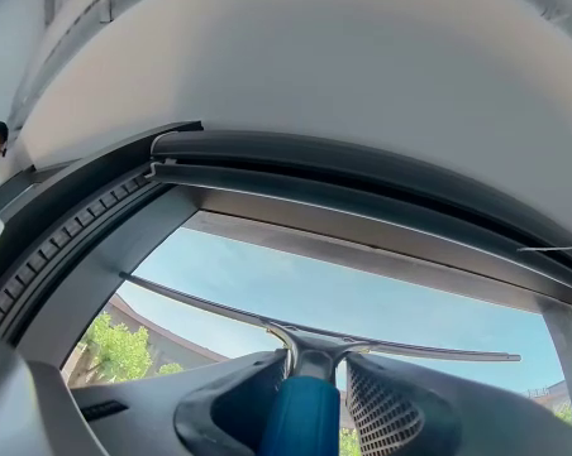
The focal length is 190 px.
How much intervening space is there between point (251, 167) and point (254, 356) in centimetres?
15.0

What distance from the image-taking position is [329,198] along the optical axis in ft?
0.474

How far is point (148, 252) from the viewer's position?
0.202m

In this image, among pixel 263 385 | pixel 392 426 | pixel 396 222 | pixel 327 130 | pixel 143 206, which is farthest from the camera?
pixel 327 130

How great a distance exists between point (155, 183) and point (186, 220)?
7.1 centimetres

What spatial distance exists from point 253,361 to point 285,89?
0.299 meters

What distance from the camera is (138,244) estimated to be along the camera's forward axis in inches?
7.37

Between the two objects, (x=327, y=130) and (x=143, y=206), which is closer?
(x=143, y=206)

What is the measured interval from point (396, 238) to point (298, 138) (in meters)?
0.146

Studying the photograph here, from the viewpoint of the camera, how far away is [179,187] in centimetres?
22.7

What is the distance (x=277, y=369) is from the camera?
83 mm

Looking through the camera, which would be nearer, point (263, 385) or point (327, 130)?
point (263, 385)

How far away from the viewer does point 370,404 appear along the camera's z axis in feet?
0.197

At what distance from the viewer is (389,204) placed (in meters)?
0.135

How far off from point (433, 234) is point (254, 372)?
151 millimetres

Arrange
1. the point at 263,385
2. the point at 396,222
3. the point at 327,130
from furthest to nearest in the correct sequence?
the point at 327,130 → the point at 396,222 → the point at 263,385

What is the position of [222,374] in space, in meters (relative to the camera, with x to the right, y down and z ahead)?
(-0.029, 0.059, 0.064)

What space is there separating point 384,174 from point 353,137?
0.127 m

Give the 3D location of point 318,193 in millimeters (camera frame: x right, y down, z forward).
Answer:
(24, -27, 147)

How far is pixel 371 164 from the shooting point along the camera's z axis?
0.152 metres

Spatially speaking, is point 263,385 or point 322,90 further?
point 322,90

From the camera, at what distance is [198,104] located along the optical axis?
0.949ft

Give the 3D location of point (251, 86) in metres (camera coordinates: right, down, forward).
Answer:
(-0.054, -0.201, 0.251)
